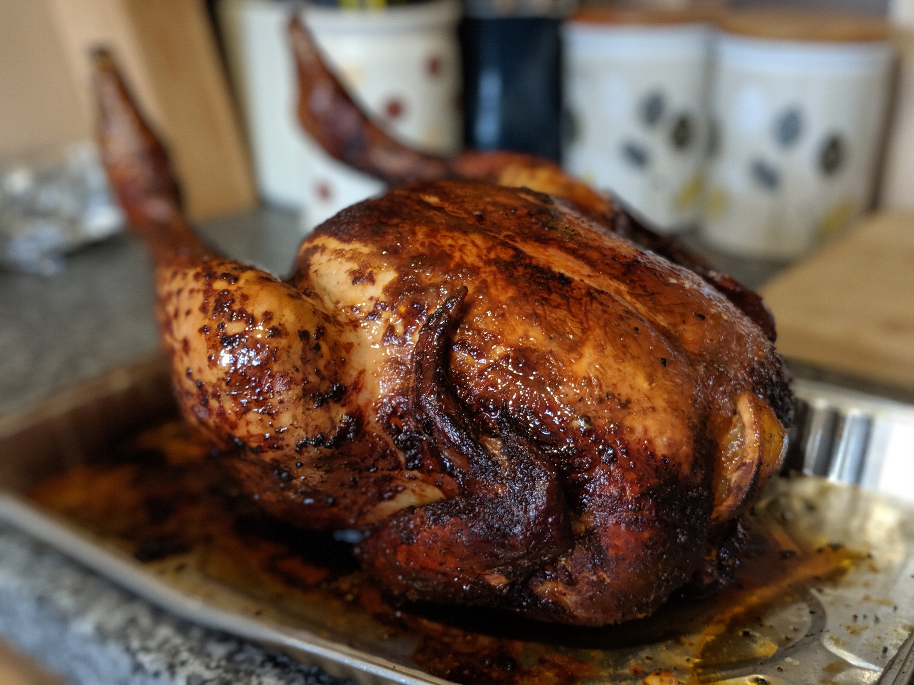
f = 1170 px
Prompt: How far does the camera sit from the white ceramic canister at (793,129), in centimeters? A rough figure will do. Spell it out.
Response: Seventy-one centimetres.

Prompt: Which of the spot at (513,234) or the black container is the shorter distance from the camera?
Response: The spot at (513,234).

Prompt: Camera-to-spot at (162,92) range, in centimeters? A rough figure will do. Spell it out.
Response: Eighty-seven centimetres.

